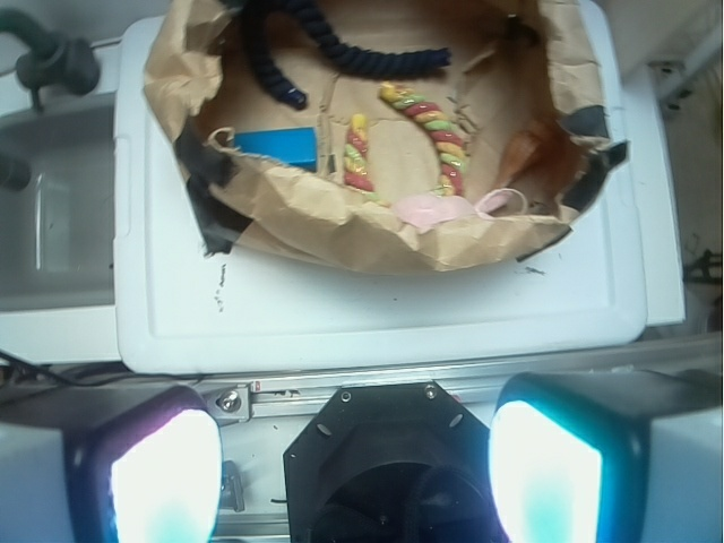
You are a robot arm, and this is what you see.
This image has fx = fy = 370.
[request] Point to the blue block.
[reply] (275, 144)
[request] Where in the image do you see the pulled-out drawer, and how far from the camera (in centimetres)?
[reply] I can't tell, because I don't see any pulled-out drawer.
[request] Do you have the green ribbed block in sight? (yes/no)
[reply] no
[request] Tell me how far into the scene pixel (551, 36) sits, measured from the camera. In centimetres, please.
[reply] 19.0 cm
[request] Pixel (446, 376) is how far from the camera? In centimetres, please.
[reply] 28.3 cm
